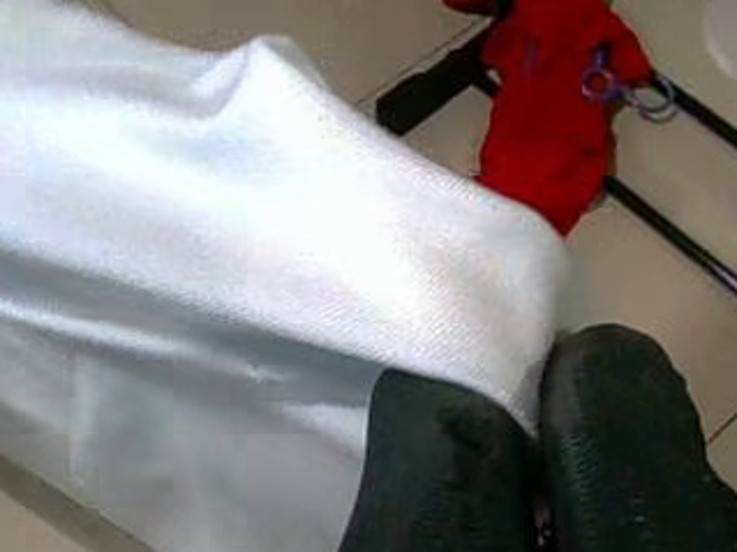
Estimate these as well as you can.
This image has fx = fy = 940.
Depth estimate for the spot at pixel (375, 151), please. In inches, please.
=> 4.0 inches from the camera.
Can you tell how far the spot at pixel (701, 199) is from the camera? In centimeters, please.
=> Its depth is about 91.5 centimeters.
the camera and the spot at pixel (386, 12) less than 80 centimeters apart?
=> no
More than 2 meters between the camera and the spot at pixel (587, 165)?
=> no
